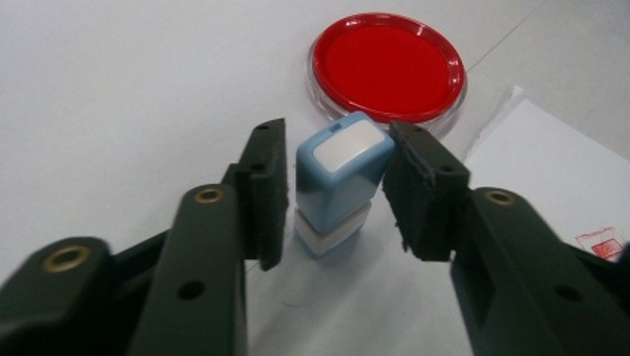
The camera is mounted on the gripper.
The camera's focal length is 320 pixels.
1. Is pixel x=345, y=177 more than 8 inches from where the picture was taken? Reply YES or NO.
NO
2. hey which is further back, pixel x=480, y=229 or pixel x=349, y=54
pixel x=349, y=54
3. Can you tell me whether pixel x=281, y=312 or pixel x=332, y=149 is closer to the camera?
pixel x=332, y=149
4. Given 11 inches, is pixel x=424, y=333 nearer the camera than that? Reply YES or NO.
YES
5. Need depth of pixel x=297, y=249 from the camera. Round it.
5 inches
